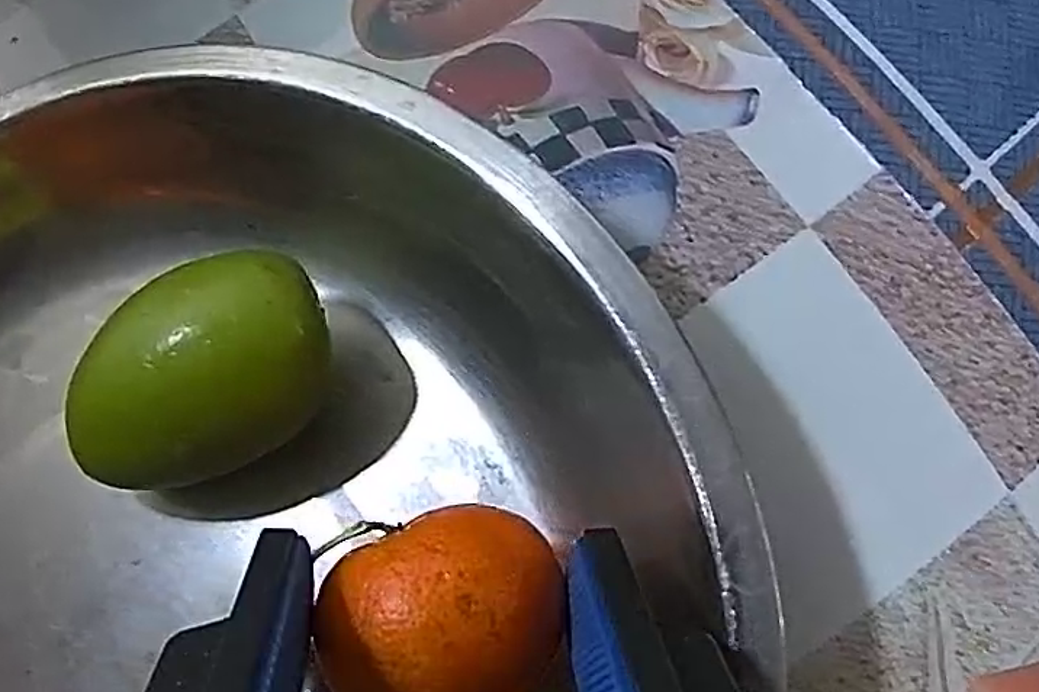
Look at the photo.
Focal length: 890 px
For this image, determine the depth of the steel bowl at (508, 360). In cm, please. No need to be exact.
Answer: 15 centimeters
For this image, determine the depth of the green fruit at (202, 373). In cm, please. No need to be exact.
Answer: 14 centimeters
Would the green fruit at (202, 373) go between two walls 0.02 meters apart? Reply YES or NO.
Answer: NO
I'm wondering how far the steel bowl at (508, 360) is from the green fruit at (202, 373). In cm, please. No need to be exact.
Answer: 5 centimeters
